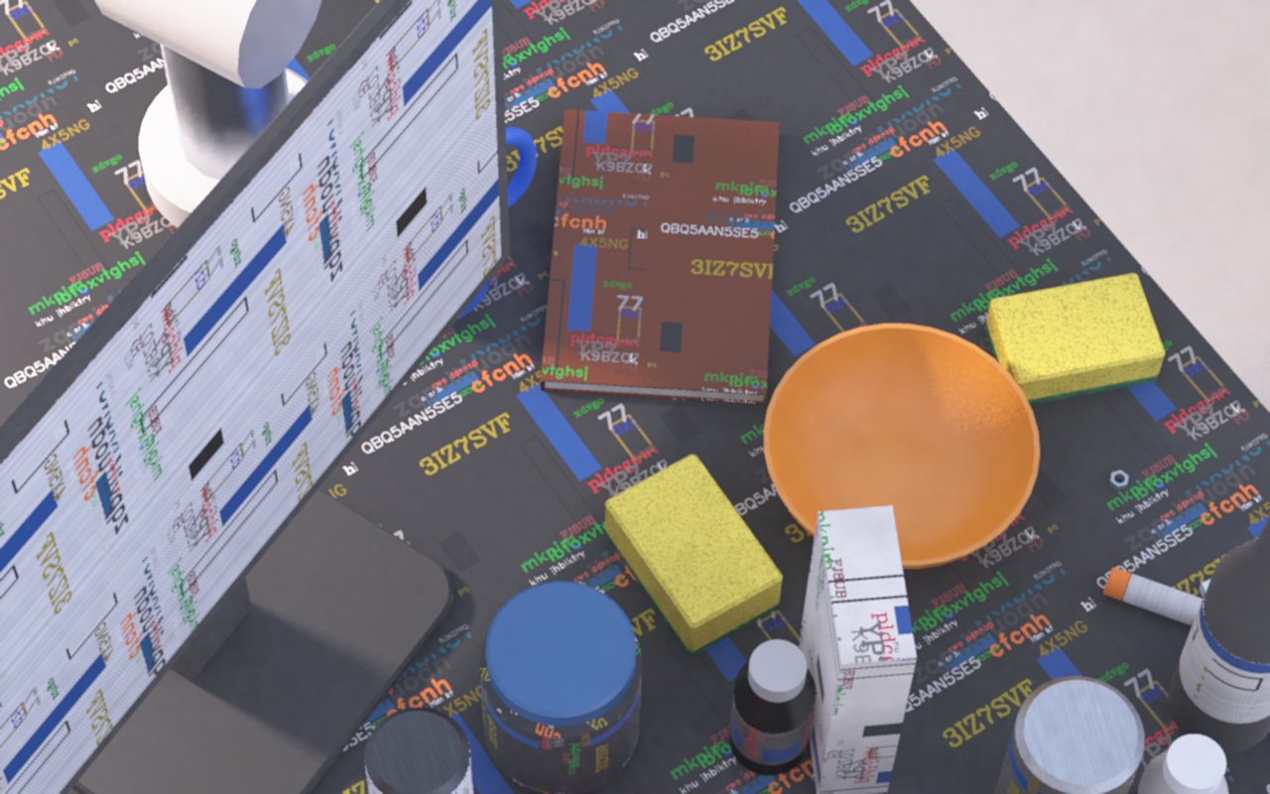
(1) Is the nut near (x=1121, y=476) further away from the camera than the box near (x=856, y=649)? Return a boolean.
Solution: true
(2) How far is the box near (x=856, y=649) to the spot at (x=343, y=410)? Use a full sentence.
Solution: The vector from the box near (x=856, y=649) to the spot at (x=343, y=410) has a length of 1.0 feet.
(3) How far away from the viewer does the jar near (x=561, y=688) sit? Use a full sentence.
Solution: The z-distance from the camera to the jar near (x=561, y=688) is 5.4 feet.
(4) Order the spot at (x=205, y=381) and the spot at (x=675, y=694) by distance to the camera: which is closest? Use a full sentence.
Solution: Of the spot at (x=205, y=381) and the spot at (x=675, y=694), the shallower in depth is the spot at (x=205, y=381).
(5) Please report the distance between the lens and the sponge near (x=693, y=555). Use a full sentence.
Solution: In camera coordinates, the sponge near (x=693, y=555) has a depth of 5.8 feet.
